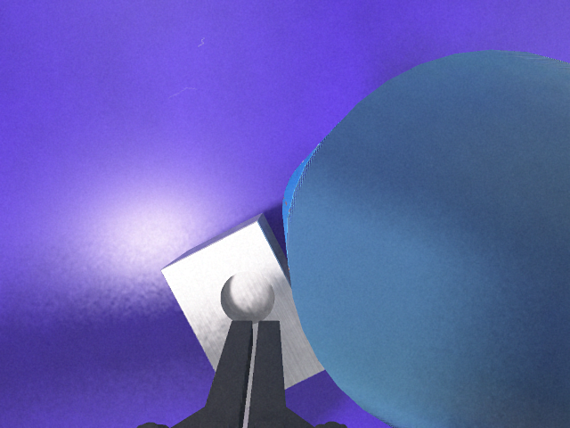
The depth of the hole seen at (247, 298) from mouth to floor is 10 mm.
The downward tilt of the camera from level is 86°.
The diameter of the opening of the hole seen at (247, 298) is 22 mm.
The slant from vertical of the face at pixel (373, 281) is 26°.
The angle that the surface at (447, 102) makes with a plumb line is 26°.
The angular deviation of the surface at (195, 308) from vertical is 90°.
